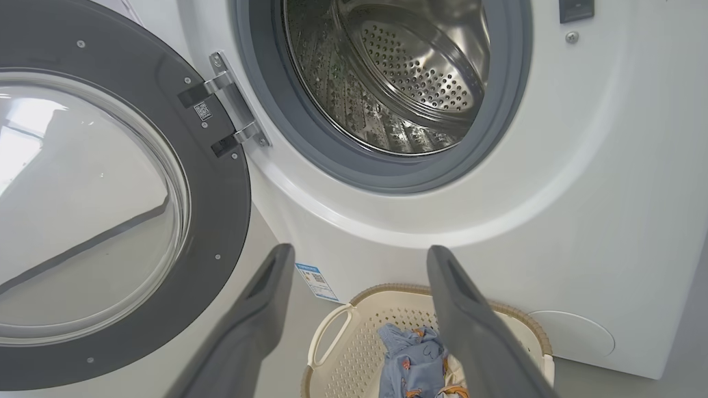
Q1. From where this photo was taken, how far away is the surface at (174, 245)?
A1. Around 17.1 inches

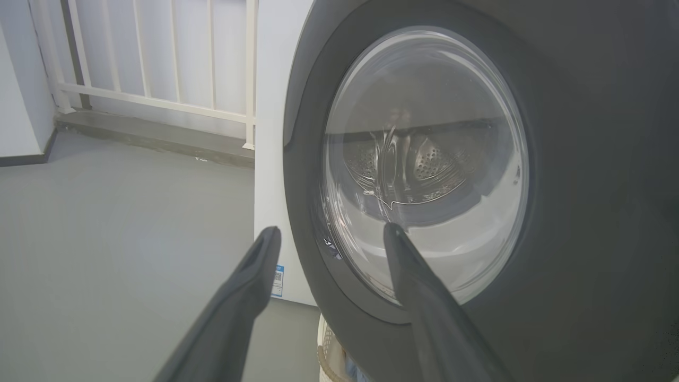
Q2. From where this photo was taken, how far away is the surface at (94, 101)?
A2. Around 50.8 inches

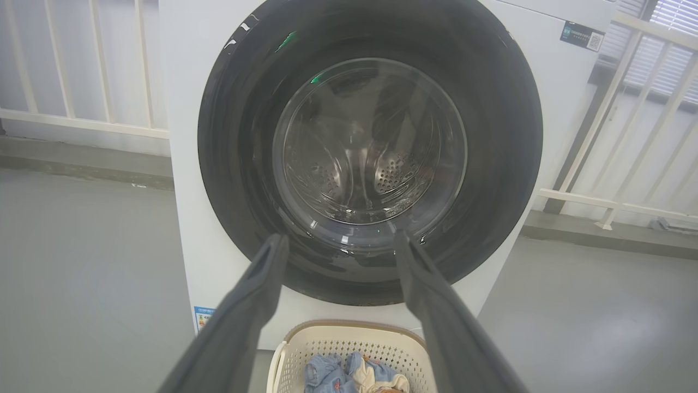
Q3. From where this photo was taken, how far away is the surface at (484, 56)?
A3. Around 12.3 inches

